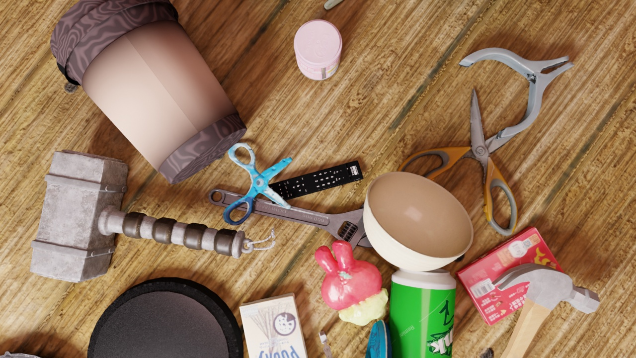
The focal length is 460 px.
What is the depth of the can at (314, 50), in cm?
65.8
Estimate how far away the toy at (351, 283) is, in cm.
65.5
